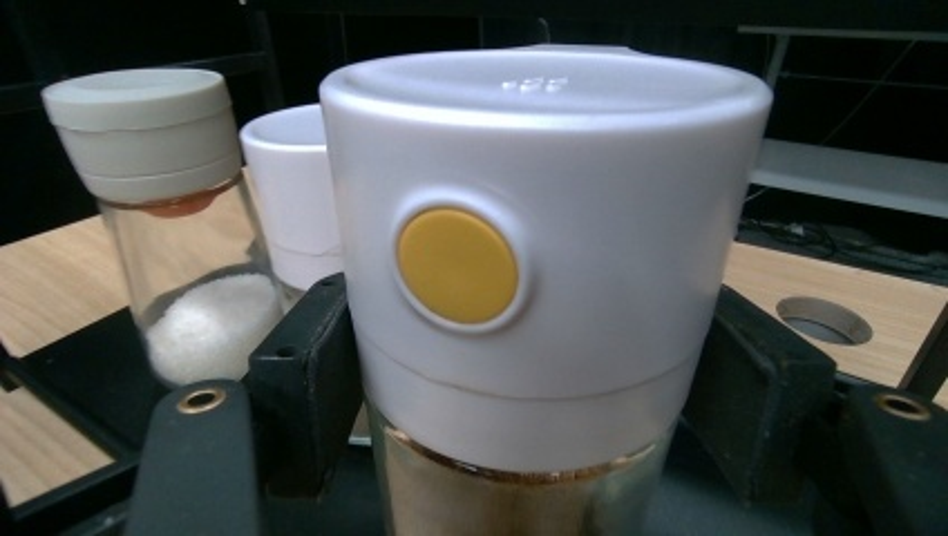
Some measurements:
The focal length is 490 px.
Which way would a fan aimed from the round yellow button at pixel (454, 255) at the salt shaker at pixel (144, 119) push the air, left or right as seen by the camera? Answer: left
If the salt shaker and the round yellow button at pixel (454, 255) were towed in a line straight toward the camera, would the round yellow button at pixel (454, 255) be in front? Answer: yes
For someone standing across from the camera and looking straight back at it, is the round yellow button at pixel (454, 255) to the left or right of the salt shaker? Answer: left
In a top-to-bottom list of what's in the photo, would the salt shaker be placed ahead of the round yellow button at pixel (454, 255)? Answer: yes
